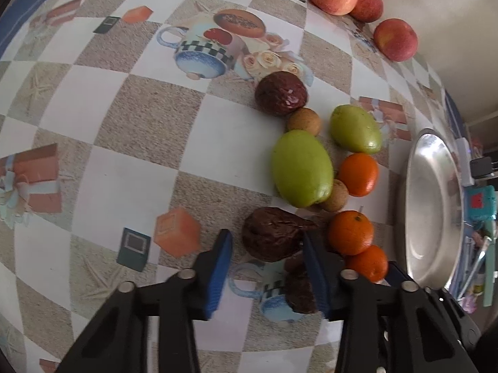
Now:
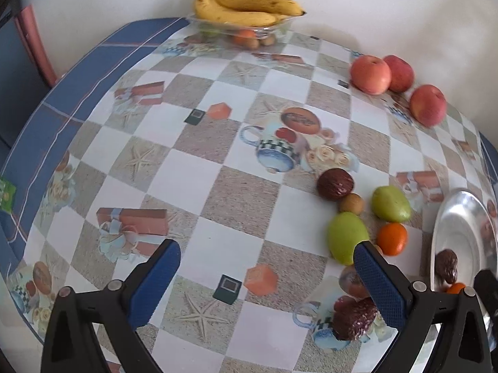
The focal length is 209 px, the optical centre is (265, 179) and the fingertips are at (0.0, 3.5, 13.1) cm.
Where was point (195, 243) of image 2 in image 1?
[88, 186]
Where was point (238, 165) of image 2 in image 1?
[149, 73]
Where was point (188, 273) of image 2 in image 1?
[84, 230]
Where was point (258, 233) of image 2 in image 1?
[170, 162]
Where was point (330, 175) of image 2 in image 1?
[276, 78]
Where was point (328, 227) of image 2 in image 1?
[272, 152]
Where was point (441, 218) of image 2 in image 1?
[413, 158]
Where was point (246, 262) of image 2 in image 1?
[156, 208]
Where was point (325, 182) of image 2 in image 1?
[268, 87]
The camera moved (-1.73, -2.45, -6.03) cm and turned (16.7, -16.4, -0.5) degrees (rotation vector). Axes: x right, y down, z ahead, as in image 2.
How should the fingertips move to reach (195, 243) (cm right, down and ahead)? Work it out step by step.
In image 1: (88, 186)
Lens distortion: too large to triangulate
Depth ≈ 18.3 cm
Right of the camera ≈ -6.6 cm
Down from the camera ≈ 6.1 cm
From the fingertips = (right, down, depth) - fingertips = (-6.6, 6.1, 18.3) - (0.0, 3.5, 13.1) = (-6.6, 2.6, 5.2) cm
Between the fingers? no
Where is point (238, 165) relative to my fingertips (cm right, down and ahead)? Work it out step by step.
In image 1: (149, 73)
Lens distortion: too large to triangulate
Depth ≈ 22.4 cm
Right of the camera = (x - centre x) · depth / focal length = (238 - 265) · 22.4 / 209 = -2.9 cm
Down from the camera = (y - centre y) · depth / focal length = (165 - 179) · 22.4 / 209 = -1.5 cm
From the fingertips = (right, down, depth) - fingertips = (-2.9, -1.5, 22.4) - (0.0, 3.5, 13.1) = (-2.9, -5.0, 9.3) cm
Between the fingers? no
